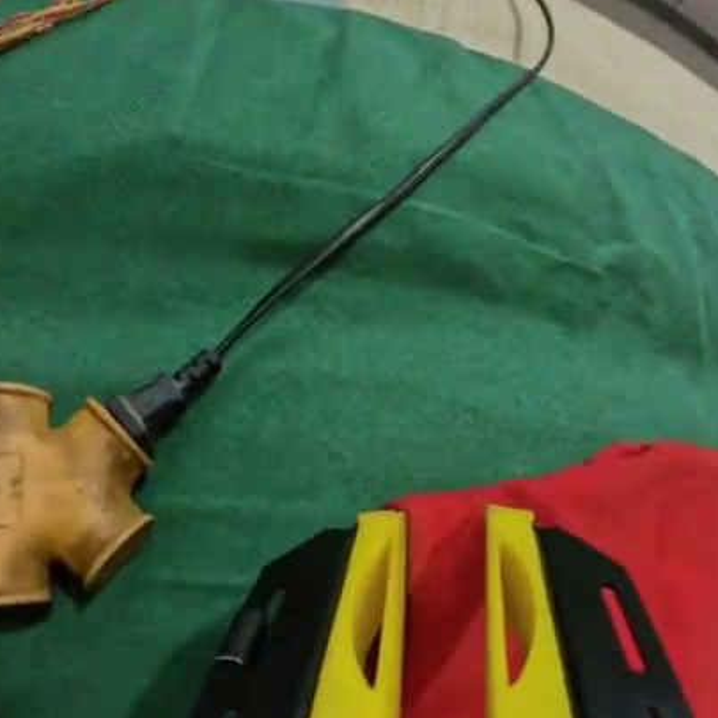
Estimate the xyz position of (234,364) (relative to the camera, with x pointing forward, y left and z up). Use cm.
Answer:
(22.3, 5.5, -0.1)

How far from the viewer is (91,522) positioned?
15.8 cm

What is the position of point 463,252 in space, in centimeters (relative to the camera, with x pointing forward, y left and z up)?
(27.0, -5.4, 5.9)

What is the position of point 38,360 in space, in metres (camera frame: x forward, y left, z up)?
(0.200, 0.138, 0.008)

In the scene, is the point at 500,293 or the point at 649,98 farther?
the point at 649,98

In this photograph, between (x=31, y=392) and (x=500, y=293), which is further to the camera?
(x=500, y=293)

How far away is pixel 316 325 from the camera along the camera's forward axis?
9.45 inches

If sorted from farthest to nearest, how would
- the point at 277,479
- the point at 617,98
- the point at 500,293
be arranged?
1. the point at 617,98
2. the point at 500,293
3. the point at 277,479

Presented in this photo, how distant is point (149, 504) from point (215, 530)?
0.030 m

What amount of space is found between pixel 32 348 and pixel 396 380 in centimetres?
16.6

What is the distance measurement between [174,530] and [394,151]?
0.213 meters

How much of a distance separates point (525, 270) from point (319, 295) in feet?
0.389

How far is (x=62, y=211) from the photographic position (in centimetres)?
21.8

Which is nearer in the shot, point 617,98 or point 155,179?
point 155,179

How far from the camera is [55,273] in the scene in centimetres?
21.4

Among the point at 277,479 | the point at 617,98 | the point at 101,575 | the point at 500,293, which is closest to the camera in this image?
the point at 101,575

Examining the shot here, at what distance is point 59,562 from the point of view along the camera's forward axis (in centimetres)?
17.2

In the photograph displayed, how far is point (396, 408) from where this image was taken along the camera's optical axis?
0.234 metres

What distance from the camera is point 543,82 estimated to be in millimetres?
337

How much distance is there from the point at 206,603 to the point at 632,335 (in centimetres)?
29.2

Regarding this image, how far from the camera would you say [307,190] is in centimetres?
24.8

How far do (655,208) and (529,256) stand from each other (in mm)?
136

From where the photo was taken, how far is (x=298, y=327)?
9.34 inches
